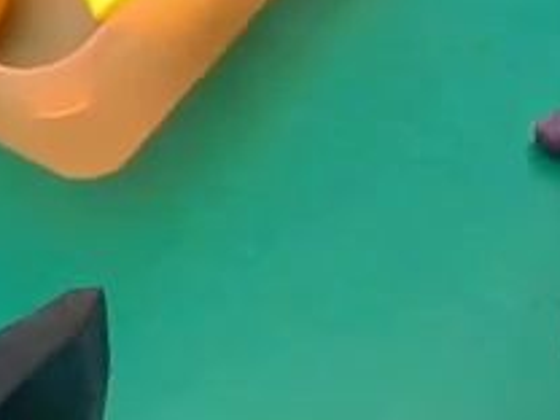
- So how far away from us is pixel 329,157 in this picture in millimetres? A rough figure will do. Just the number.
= 300
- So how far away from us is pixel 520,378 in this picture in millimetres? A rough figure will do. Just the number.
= 252
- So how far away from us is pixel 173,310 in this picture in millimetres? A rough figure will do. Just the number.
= 271
